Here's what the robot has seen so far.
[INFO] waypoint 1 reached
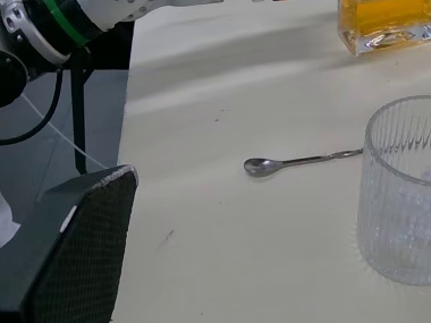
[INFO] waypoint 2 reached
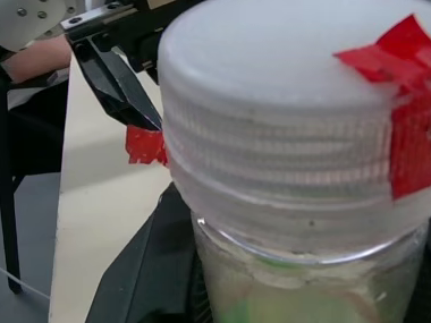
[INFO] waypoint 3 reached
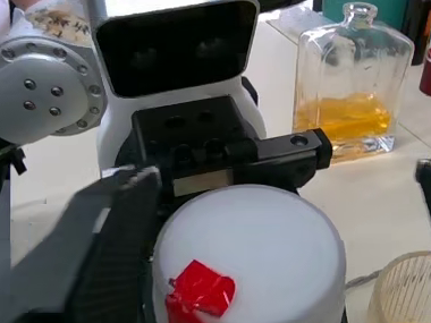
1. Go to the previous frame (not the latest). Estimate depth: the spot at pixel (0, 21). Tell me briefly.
About 278 mm.
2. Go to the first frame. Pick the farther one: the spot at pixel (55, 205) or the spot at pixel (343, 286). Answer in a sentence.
The spot at pixel (343, 286) sits farther back.
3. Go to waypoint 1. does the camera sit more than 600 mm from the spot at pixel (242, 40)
No.
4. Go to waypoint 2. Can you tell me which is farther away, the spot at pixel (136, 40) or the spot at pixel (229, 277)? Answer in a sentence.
The spot at pixel (136, 40) is more distant.
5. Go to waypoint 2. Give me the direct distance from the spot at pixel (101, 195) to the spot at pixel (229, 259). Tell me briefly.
Around 327 mm, point to point.
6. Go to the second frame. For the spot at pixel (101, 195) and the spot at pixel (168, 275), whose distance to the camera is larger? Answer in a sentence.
The spot at pixel (101, 195) is further away.
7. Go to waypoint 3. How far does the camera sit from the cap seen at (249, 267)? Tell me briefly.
Roughly 86 mm.
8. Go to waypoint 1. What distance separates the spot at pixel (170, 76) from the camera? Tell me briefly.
453 mm, roughly.
